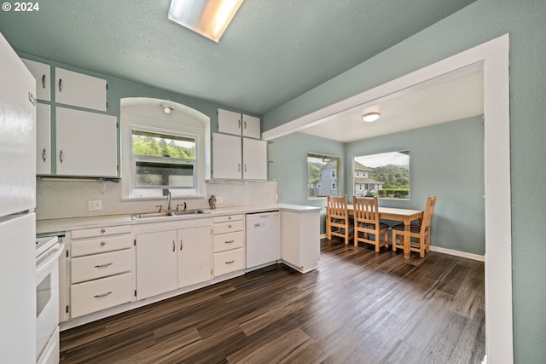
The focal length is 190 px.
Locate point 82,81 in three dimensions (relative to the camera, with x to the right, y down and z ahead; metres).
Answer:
(-1.99, -1.05, 2.03)

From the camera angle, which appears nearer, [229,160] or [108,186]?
[108,186]

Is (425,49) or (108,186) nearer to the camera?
(425,49)

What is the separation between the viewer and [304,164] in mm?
4434

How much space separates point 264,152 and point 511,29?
9.19 ft

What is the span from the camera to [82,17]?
4.75ft

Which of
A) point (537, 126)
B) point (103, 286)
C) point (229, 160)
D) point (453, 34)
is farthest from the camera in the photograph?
point (229, 160)

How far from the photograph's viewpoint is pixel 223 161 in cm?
300

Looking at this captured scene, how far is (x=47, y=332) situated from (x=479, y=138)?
5550 millimetres

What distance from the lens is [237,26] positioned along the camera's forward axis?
1534mm

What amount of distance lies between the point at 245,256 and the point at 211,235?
61cm

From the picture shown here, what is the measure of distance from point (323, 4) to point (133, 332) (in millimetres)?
3031

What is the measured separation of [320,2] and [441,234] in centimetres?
430

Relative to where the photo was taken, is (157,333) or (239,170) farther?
(239,170)

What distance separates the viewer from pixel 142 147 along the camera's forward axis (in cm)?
266

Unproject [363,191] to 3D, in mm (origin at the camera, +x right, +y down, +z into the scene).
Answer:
(2348, 243, 5031)

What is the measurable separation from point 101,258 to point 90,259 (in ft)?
0.25

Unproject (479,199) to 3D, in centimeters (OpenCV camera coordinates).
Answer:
(352, 31, 332)

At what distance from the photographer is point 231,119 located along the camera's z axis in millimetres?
3115

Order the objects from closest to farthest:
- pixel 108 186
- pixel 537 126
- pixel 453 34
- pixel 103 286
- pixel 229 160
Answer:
pixel 537 126
pixel 453 34
pixel 103 286
pixel 108 186
pixel 229 160

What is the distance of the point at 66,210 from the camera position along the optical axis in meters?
2.11

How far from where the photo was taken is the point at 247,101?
2.93 meters

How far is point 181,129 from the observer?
2928 millimetres
